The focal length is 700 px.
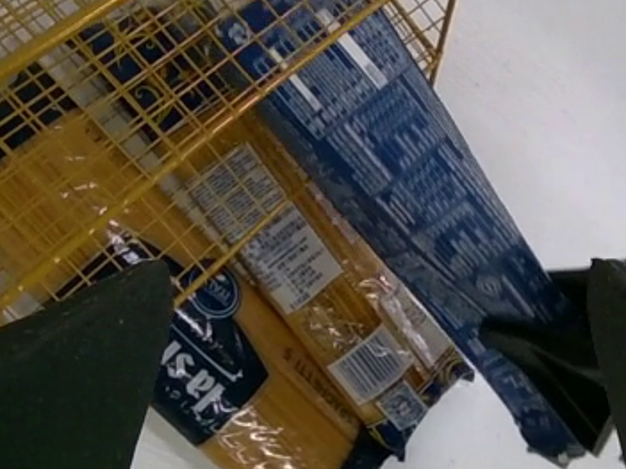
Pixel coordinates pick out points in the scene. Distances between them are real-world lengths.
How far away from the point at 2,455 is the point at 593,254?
19.05 inches

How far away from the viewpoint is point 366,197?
0.314m

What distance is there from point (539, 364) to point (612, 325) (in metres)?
0.203

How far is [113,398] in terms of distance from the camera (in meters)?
0.129

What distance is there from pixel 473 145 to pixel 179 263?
22.8cm

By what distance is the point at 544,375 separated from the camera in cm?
32.1

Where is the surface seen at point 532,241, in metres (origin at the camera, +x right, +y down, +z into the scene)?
(0.158, 0.005, 0.489)

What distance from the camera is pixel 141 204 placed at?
0.360m

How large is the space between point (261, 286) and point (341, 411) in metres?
0.082

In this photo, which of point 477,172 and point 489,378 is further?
point 489,378

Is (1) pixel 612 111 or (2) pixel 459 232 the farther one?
(1) pixel 612 111

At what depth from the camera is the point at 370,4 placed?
0.293 m

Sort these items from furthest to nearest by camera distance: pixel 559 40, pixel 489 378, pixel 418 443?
1. pixel 559 40
2. pixel 418 443
3. pixel 489 378

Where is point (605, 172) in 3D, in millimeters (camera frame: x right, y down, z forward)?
(231, -49, 526)

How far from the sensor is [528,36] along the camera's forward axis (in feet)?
1.680

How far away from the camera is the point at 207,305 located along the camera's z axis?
362 mm

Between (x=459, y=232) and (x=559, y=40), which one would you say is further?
(x=559, y=40)

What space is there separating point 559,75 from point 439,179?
0.873ft

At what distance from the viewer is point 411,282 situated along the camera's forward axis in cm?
34.5

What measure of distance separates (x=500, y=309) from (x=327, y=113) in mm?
124

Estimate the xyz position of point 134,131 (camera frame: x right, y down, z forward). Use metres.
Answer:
(-0.090, -0.053, 0.367)

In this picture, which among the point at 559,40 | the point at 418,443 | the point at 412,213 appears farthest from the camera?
the point at 559,40

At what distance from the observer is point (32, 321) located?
4.47 inches
